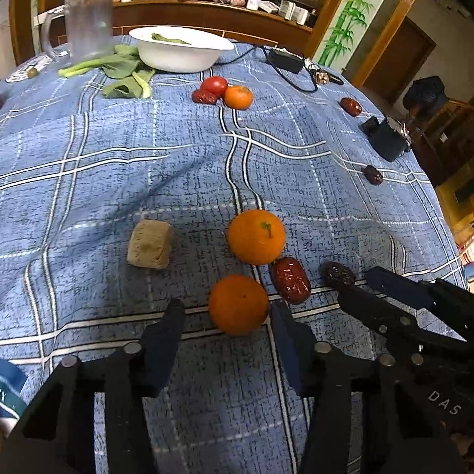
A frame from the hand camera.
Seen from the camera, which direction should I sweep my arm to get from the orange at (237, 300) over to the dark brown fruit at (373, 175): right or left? Right.
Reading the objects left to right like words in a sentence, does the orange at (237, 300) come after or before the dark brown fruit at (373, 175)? Before.
